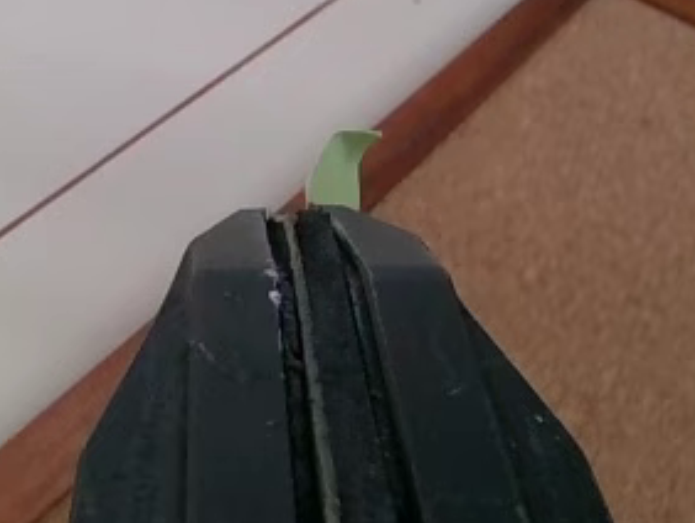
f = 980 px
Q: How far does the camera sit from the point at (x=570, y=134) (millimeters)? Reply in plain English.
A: I'd say 321 millimeters.
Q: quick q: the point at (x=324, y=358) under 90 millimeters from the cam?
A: Yes.
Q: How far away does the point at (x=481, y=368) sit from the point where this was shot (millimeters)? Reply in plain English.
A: I'd estimate 72 millimeters.
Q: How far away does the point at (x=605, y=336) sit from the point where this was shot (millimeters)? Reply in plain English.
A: Somewhere near 265 millimeters.
